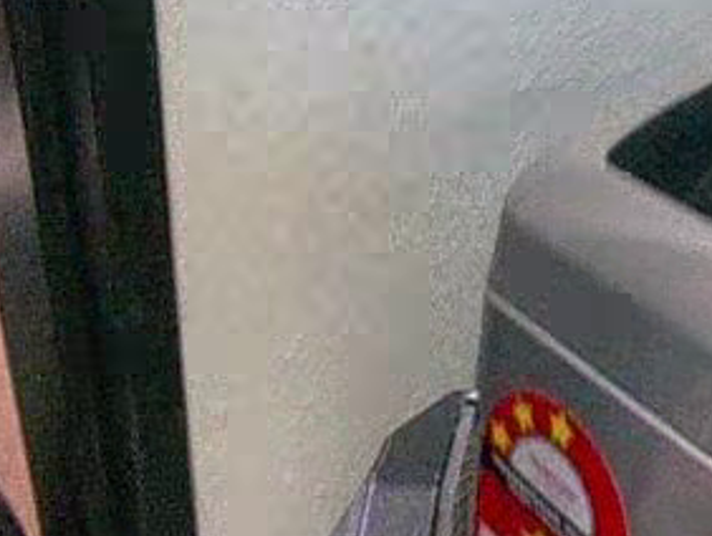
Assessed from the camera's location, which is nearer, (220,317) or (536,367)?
(536,367)

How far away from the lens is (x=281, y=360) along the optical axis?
490mm

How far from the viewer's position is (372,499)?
87mm

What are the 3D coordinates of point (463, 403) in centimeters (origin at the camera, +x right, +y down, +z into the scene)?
(1.1, 1.4, 10.8)

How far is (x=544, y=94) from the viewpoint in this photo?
0.500 meters

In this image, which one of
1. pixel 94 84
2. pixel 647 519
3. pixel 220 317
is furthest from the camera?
pixel 220 317

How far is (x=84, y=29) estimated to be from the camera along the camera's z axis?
1.219 ft

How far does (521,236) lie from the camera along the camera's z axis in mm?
300

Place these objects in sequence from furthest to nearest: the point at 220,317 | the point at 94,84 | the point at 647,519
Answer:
1. the point at 220,317
2. the point at 94,84
3. the point at 647,519

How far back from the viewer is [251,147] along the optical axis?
1.413 feet

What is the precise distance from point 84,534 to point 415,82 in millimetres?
268

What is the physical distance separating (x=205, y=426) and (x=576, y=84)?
24.5 cm

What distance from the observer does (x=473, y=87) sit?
0.475 m

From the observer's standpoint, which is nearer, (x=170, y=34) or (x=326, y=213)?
(x=170, y=34)

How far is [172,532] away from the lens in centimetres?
49.8

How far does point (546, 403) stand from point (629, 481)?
0.116 ft

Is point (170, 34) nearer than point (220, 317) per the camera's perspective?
Yes

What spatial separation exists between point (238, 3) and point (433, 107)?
0.109 m

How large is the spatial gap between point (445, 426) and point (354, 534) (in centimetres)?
1.9

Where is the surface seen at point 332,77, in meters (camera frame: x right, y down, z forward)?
(-0.009, -0.079, 0.434)

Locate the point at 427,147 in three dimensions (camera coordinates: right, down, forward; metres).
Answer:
(0.034, -0.056, 0.478)

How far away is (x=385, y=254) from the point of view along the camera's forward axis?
0.492m

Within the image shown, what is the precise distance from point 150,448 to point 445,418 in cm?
38.4
